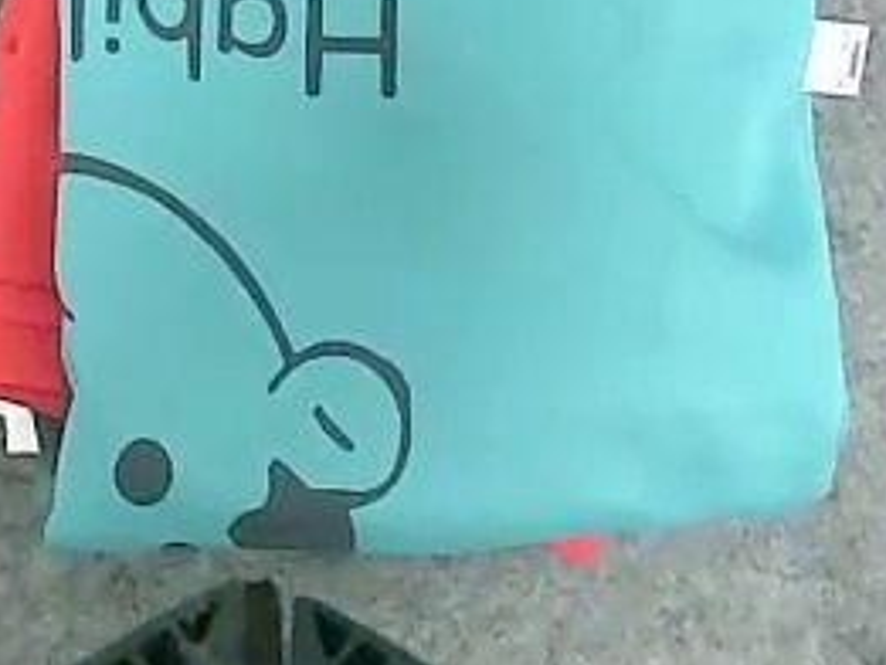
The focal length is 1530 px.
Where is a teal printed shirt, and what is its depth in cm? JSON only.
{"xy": [439, 76], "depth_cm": 27.5}
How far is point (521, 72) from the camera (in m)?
0.277
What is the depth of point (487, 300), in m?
0.273
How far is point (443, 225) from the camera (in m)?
0.273
